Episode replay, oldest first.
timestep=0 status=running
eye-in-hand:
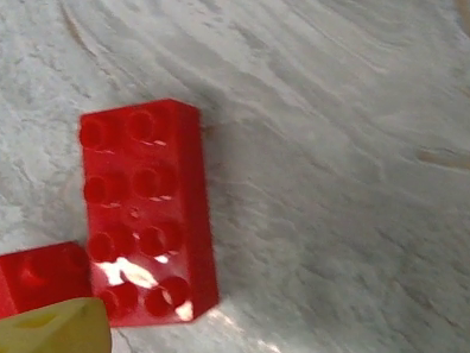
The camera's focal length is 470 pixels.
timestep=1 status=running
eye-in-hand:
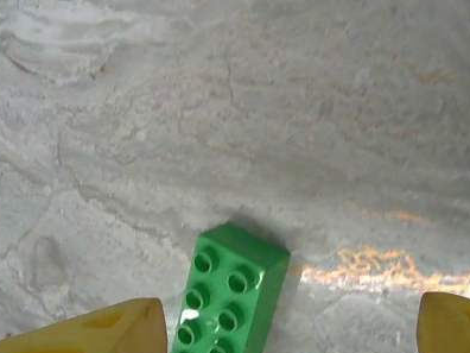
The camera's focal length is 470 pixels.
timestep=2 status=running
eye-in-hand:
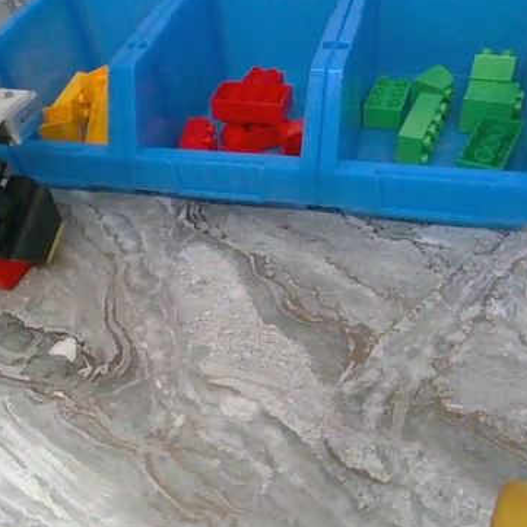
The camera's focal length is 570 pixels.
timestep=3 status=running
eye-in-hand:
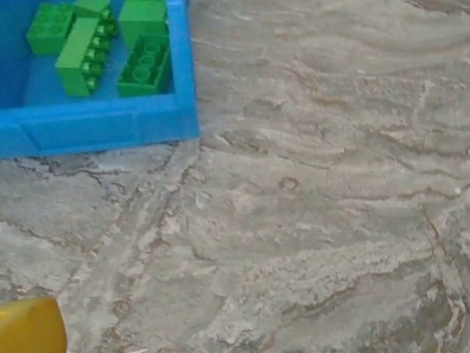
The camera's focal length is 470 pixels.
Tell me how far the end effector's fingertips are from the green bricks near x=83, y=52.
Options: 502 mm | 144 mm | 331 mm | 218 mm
331 mm
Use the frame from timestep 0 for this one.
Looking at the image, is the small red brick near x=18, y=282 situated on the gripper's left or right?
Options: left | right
left
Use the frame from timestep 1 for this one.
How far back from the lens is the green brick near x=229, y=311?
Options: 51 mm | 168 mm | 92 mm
168 mm
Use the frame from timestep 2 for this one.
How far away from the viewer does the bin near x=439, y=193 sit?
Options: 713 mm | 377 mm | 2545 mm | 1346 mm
377 mm
